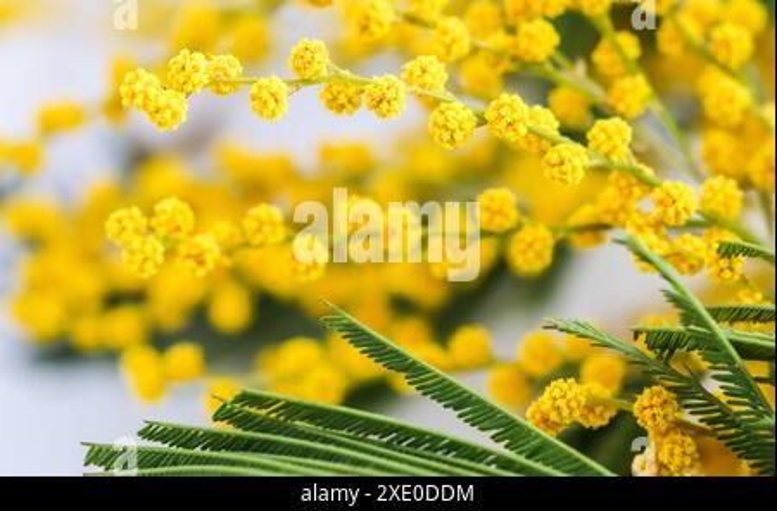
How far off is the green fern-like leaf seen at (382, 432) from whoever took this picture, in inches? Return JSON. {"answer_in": 9.1}
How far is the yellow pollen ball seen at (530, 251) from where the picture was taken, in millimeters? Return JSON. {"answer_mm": 269}
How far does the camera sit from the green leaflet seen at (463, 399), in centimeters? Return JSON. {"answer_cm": 23.2}
